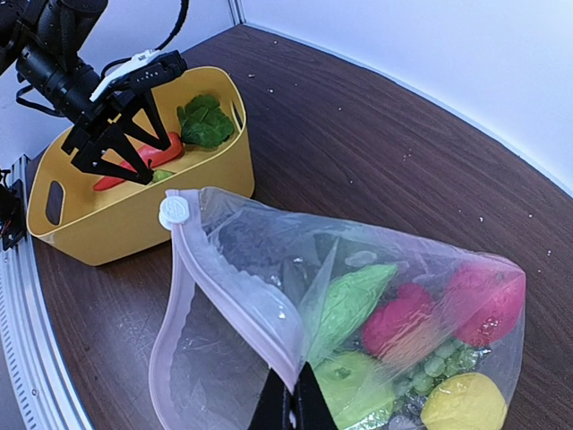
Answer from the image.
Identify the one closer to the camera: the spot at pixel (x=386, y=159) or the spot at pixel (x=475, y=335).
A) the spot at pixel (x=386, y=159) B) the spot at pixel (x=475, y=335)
B)

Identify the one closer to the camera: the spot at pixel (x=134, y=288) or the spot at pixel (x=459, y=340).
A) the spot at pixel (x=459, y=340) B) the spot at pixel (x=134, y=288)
A)

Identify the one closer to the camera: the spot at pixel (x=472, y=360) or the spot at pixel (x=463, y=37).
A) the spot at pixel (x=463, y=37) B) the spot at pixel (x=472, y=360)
B)

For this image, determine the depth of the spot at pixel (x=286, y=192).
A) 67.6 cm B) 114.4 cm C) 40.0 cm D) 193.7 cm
C)

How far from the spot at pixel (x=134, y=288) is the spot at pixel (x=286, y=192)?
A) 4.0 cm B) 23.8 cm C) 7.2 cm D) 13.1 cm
B)

